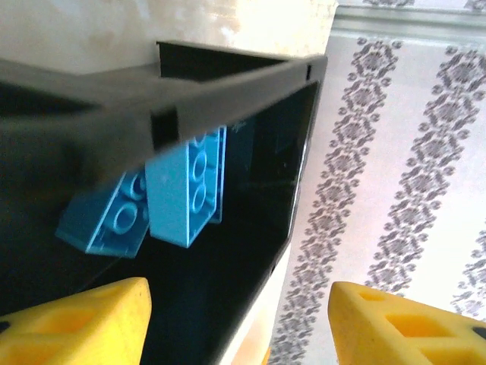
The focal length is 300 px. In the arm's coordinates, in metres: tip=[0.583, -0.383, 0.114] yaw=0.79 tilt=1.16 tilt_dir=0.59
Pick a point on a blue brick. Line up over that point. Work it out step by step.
Blue brick: at (184, 178)
Spot straight below the gripper: (82, 229)
Error right in the image ≈ 0.027 m
Error up in the image ≈ 0.017 m
Image right, in the arm's axes = (cos(yaw), sin(yaw)) = (cos(0.79), sin(0.79)) = (0.704, 0.710)
Image up, in the arm's axes = (-sin(yaw), cos(yaw)) = (-0.710, 0.704)
Move = error right × image right + error up × image up = 0.027 × (0.704, 0.710) + 0.017 × (-0.710, 0.704) = (0.007, 0.031) m
New position = tip + move = (0.583, -0.383) + (0.007, 0.031) = (0.590, -0.352) m
Length of the move = √(0.007² + 0.031²) = 0.032 m
Lined up already (within 0.02 m)? 0.032 ≥ 0.02, so no
